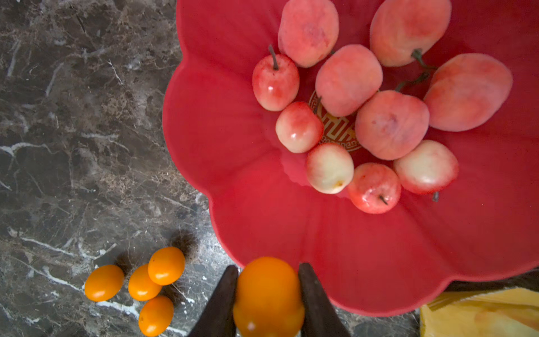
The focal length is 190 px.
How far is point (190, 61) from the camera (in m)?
0.124
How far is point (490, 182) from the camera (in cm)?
12.1
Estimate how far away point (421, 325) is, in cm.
16.2
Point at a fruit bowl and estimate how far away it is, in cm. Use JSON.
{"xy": [386, 260], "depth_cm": 13.4}
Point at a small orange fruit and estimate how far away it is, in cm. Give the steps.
Position in the image: (104, 283)
Opposite edges: (97, 269), (111, 297)
Apparent span = sqrt((111 - 97)**2 + (297 - 269)**2) = 31 px
Real span ~ 3.3 cm
Depth = focal length * real span / apparent span = 190 * 3.3 / 31 = 20.2 cm
